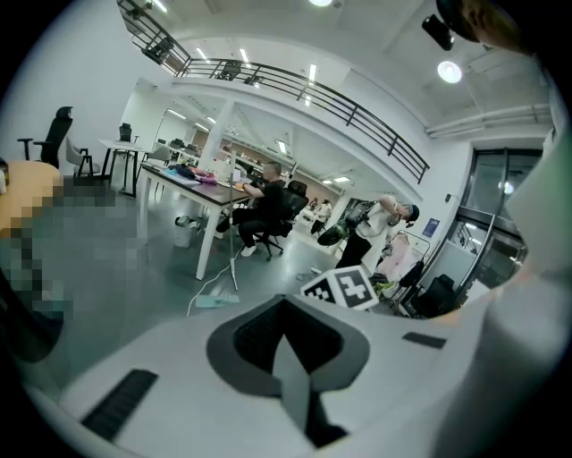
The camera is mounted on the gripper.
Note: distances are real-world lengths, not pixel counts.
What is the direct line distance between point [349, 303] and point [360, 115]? 3.35 metres
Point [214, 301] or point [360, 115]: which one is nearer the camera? point [214, 301]
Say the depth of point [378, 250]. 1.07 metres
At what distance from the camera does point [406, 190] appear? 2.43 metres
